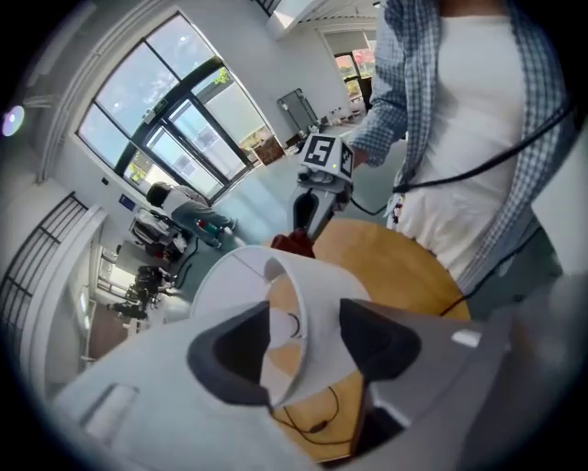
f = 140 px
What's the distance to the surface at column 214, row 197 from the camera position?
[a] 0.79 metres
[b] 6.09 metres
[c] 3.08 metres
[d] 1.56 metres
Answer: [c] 3.08 metres
Order the surface at column 258, row 199 and the surface at column 258, row 236 by distance to the camera: which is closest?
[a] the surface at column 258, row 236
[b] the surface at column 258, row 199
Answer: [a] the surface at column 258, row 236
Please report the distance between the lens and the surface at column 186, row 296.
[a] 0.45 metres
[b] 1.93 metres
[c] 0.93 metres
Answer: [b] 1.93 metres
